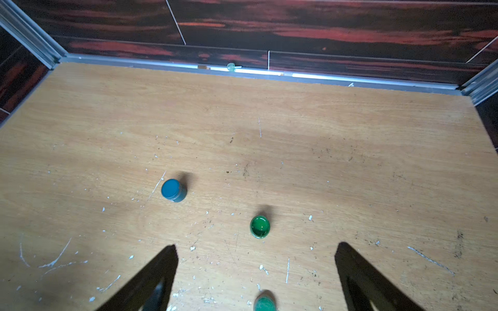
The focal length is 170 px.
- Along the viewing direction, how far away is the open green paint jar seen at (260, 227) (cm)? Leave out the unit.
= 28.5
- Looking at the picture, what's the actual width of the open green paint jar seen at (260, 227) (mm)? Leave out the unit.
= 33
